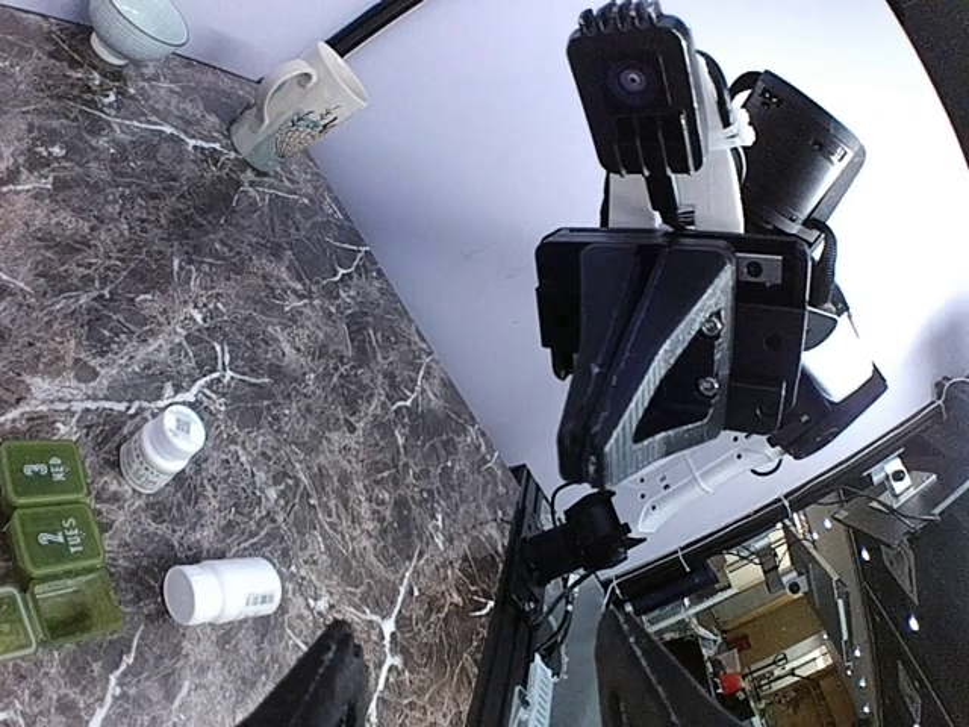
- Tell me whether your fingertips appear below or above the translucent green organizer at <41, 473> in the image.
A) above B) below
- B
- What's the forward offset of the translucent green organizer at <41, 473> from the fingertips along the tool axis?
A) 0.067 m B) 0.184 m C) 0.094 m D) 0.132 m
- A
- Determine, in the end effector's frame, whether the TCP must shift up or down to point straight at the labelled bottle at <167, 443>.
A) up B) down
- B
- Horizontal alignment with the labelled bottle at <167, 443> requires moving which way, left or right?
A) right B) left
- B
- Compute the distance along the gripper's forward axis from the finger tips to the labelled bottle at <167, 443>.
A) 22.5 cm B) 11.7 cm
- B
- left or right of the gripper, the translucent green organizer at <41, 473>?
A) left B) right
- A
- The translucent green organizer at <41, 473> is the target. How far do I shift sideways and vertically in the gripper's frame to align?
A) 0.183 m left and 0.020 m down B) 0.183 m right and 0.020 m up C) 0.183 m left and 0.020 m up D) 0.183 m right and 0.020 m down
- A
